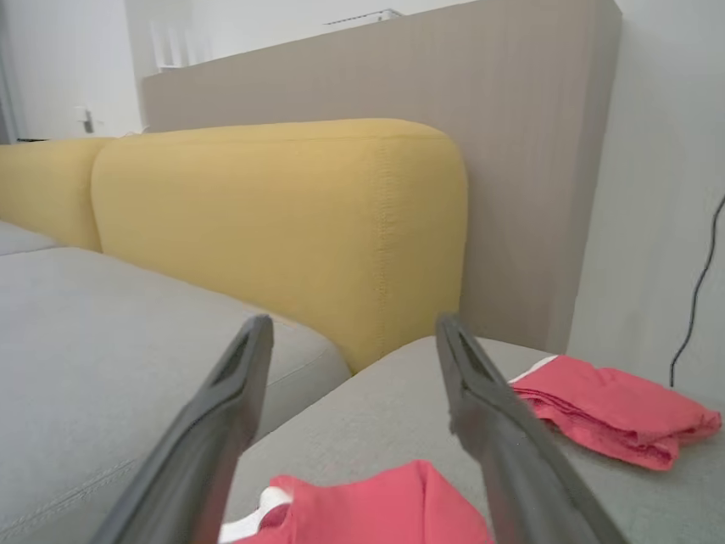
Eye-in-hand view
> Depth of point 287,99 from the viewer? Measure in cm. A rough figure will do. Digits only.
112
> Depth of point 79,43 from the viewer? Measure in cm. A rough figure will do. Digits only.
172
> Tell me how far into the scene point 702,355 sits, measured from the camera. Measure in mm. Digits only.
906
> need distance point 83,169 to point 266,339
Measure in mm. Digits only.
1518
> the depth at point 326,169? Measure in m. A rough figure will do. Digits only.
0.69
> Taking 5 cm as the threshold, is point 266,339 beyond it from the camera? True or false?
True.
